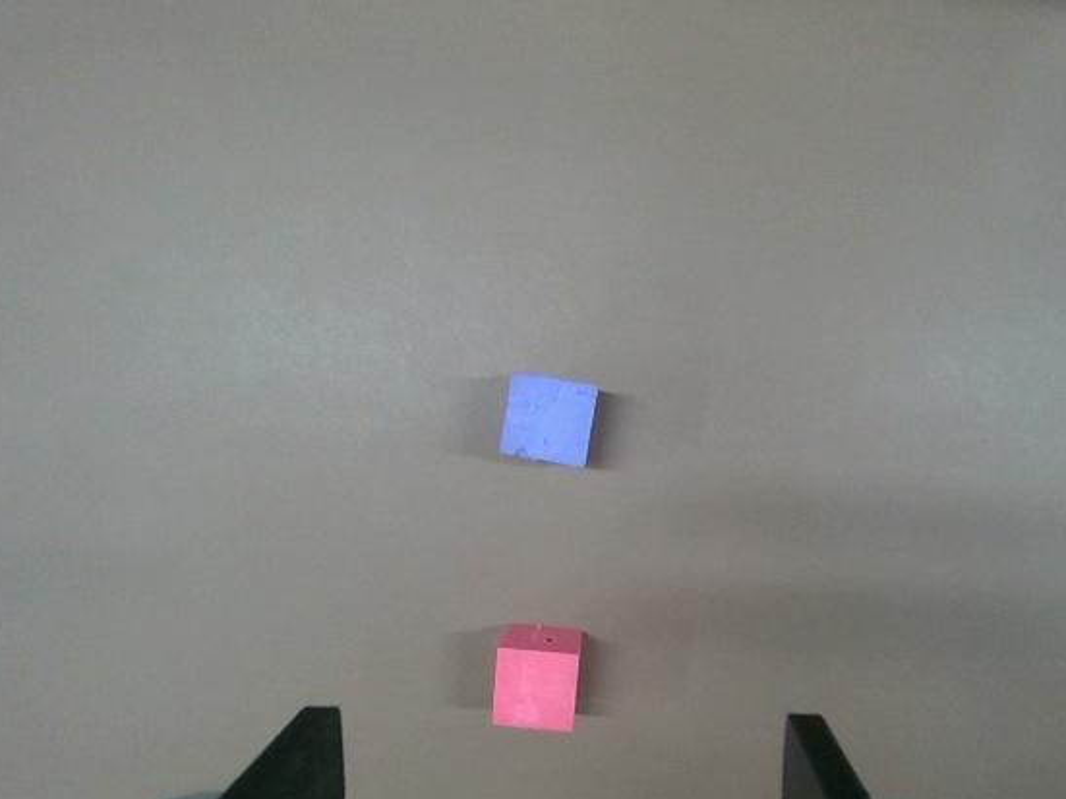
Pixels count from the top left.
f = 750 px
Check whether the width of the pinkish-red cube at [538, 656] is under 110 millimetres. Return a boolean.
true
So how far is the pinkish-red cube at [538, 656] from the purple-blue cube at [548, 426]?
166 millimetres
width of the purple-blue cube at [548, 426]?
60 millimetres
